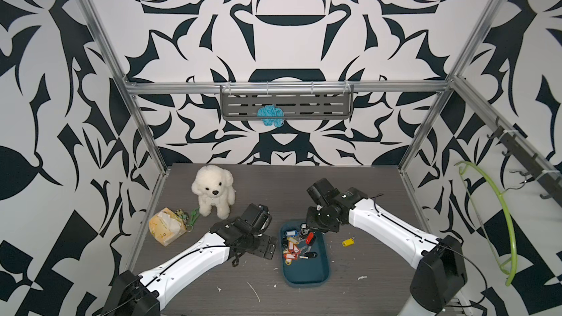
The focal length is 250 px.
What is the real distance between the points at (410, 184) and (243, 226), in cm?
95.4
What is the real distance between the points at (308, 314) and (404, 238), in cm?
45.7
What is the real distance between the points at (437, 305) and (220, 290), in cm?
63.6
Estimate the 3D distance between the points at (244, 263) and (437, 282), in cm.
62.3
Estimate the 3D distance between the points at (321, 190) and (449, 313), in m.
0.624
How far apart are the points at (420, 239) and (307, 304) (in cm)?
47.5
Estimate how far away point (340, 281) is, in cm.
89.1
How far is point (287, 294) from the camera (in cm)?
85.9
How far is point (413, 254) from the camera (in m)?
0.482
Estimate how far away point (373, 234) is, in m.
0.563
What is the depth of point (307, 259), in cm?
92.6
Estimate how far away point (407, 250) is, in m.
0.494
